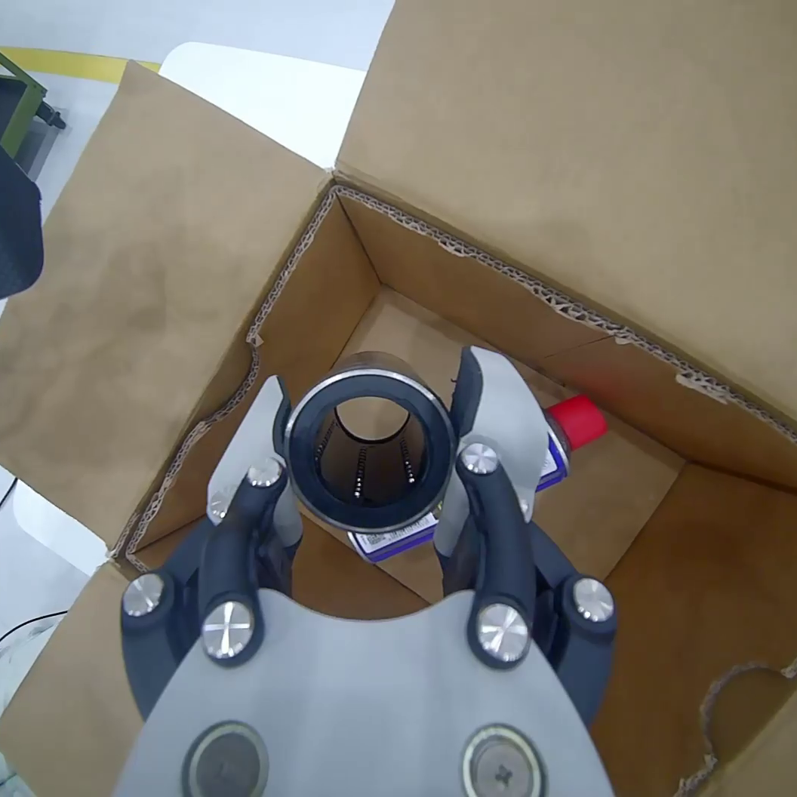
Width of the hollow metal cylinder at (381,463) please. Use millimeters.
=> 46
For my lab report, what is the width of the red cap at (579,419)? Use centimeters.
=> 2.9
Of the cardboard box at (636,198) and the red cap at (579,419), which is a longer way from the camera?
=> red cap
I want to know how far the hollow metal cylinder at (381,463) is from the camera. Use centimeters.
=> 12.8
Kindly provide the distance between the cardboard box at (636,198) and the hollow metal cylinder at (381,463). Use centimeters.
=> 13.9
